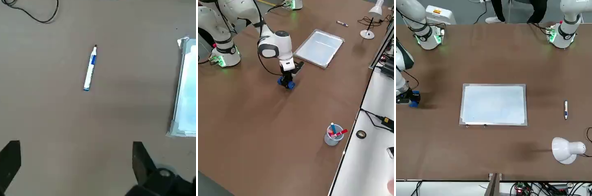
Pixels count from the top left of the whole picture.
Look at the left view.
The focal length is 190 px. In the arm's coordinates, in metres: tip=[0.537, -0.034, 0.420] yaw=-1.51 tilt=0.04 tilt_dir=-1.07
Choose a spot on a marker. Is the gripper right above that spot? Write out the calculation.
Marker: pixel (90, 68)
Going straight down, the gripper lands at: (82, 83)
Error right in the picture ≈ 0.023 m
Error up in the picture ≈ 0.046 m
Picture right, in the arm's axes = (cos(yaw), sin(yaw)) = (cos(-1.51), sin(-1.51)) = (0.061, -0.998)
Picture up, in the arm's axes = (-sin(yaw), cos(yaw)) = (0.998, 0.061)
Move = error right × picture right + error up × picture up = 0.023 × (0.061, -0.998) + 0.046 × (0.998, 0.061) = (0.047, -0.020) m
Target = tip + move = (0.537, -0.034) + (0.047, -0.020) = (0.584, -0.054) m
Length of the move = √(0.047² + (-0.020)²) = 0.051 m
Lined up (within 0.02 m)? 0.051 ≥ 0.02, so no
